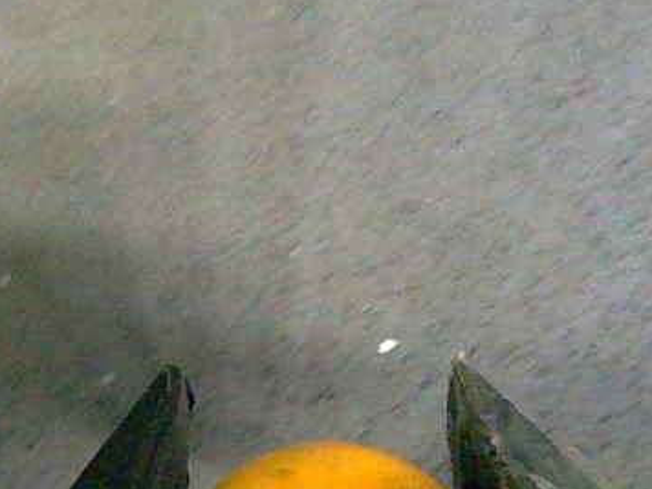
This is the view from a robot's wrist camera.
<question>Which of the grey speckled table located at (211, 61) or point (173, 352) is the shorter distance from the camera?</question>
<answer>point (173, 352)</answer>
<question>Is the camera closer to point (585, 85) than to point (129, 383)? (yes/no)</question>
<answer>no</answer>
<question>Give me the depth of point (52, 325). (in cm)</question>
<answer>~24.8cm</answer>
<question>Where along the depth axis is point (130, 88), counting from the camera in cm?</question>
<answer>~30.5cm</answer>
<question>camera to point (557, 193) distance pls
(in cm)</question>
<answer>~29.0cm</answer>
